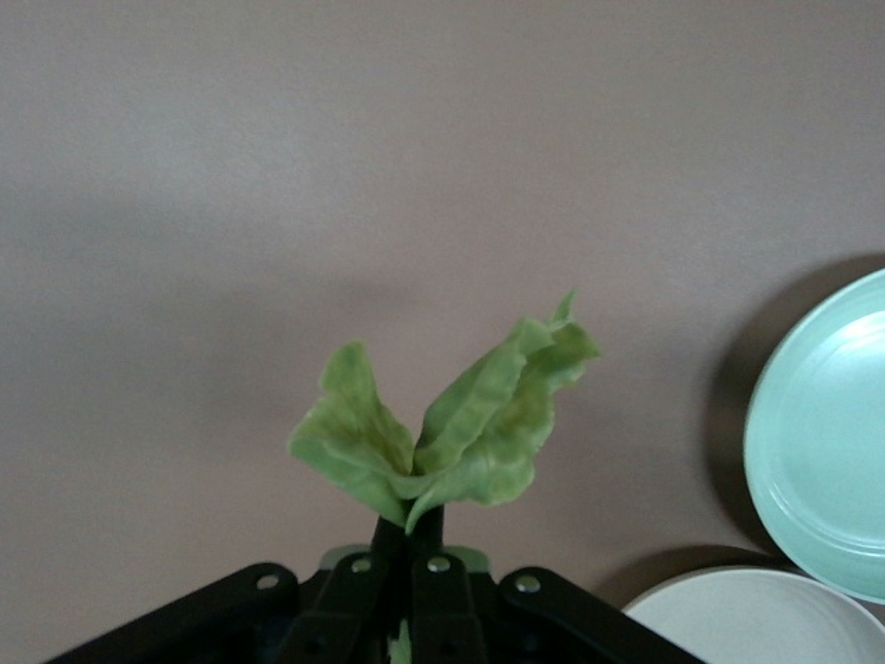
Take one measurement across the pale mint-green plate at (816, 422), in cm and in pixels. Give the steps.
Real size ≈ 15.3 cm
Edge pixels: (814, 310), (814, 576)
Size in the image = 576 - 310 = 266 px
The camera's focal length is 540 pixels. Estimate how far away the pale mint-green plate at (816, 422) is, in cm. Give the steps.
Distance = focal length * real size / size in the image = 540 * 15.3 / 266 = 31.1 cm
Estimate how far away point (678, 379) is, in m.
0.314
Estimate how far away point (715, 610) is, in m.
0.327
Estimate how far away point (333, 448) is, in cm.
13.4
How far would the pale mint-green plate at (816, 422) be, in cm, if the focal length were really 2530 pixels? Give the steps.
Distance = focal length * real size / size in the image = 2530 * 15.3 / 266 = 145.5 cm
